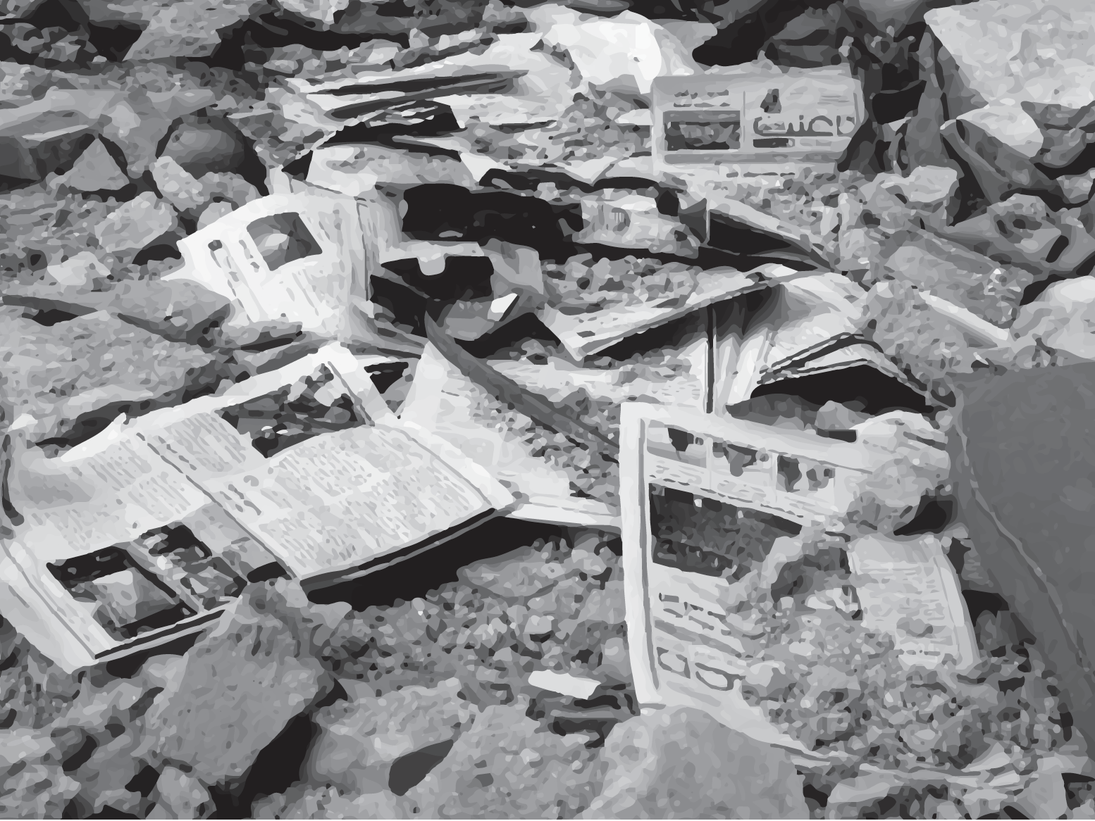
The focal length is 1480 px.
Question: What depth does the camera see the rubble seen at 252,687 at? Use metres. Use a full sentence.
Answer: The rubble seen at 252,687 appears at a camera distance of 1.28 meters.

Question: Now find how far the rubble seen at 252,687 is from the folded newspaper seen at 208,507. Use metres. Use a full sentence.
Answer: As the crow flies, the folded newspaper seen at 208,507 to the rubble seen at 252,687 is 0.25 meters.

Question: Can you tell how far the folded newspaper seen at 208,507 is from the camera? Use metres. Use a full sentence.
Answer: The scene depth at the folded newspaper seen at 208,507 is 1.48 meters.

